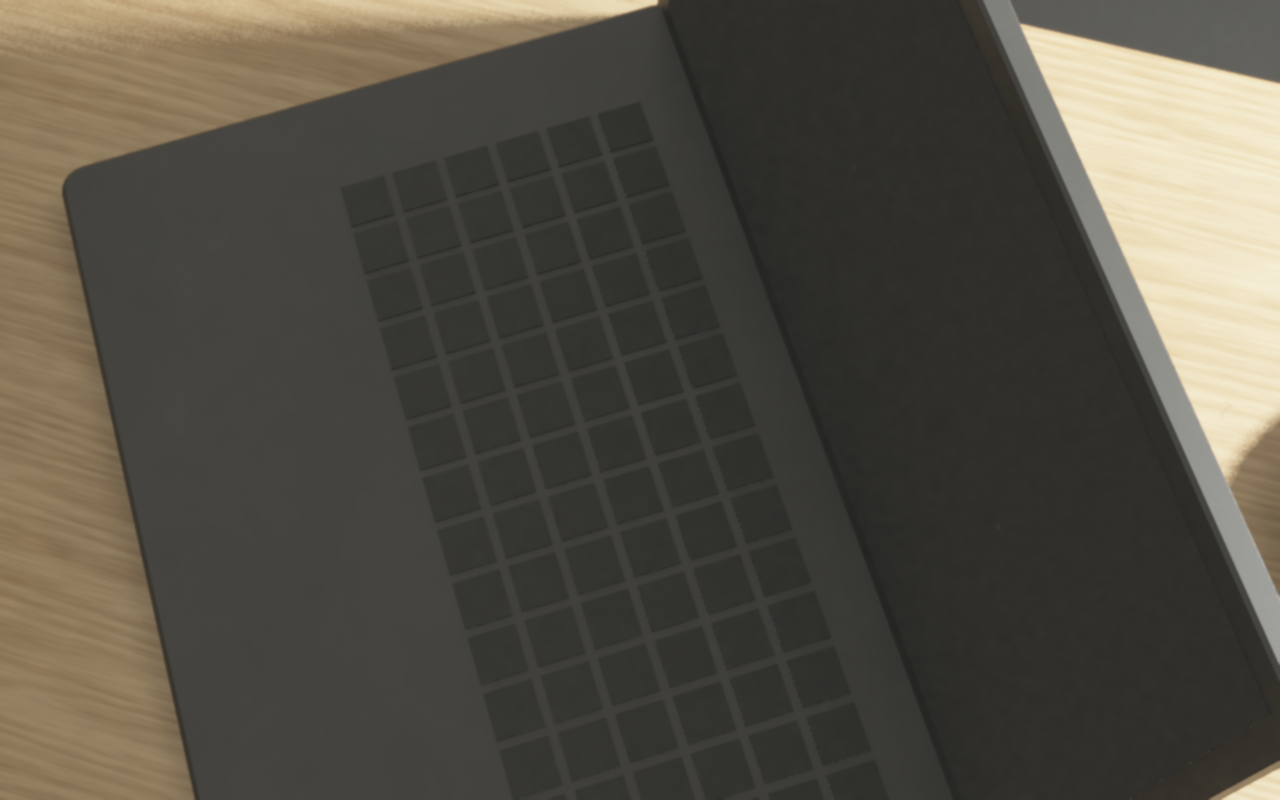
closer one (point (233, 202), point (919, 487))	point (919, 487)
the laptop @ (672, 432) depth value	63 centimeters
point (208, 442) depth value	64 centimeters
point (173, 171) depth (from camera)	68 centimeters
point (614, 588) depth	61 centimeters
